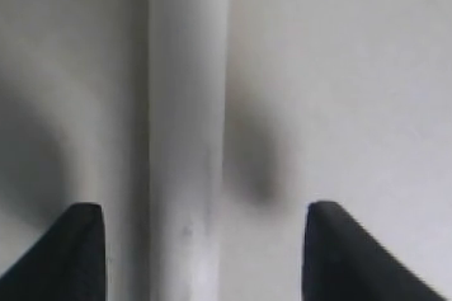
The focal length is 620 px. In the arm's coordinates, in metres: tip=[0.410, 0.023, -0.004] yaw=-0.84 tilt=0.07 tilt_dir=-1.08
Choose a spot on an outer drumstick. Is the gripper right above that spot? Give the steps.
Outer drumstick: at (189, 50)
Going straight down, the gripper lands at: (204, 226)
Error right in the image ≈ -0.004 m
Error up in the image ≈ 0.037 m
Image right, in the arm's axes = (cos(yaw), sin(yaw)) = (cos(-0.84), sin(-0.84)) = (0.667, -0.745)
Image up, in the arm's axes = (-sin(yaw), cos(yaw)) = (0.745, 0.667)
Move = error right × image right + error up × image up = -0.004 × (0.667, -0.745) + 0.037 × (0.745, 0.667) = (0.025, 0.028) m
New position = tip + move = (0.410, 0.023) + (0.025, 0.028) = (0.435, 0.051) m
Distance to move = √(0.025² + 0.028²) = 0.038 m
Lined up (within 0.02 m)? 0.038 ≥ 0.02, so no
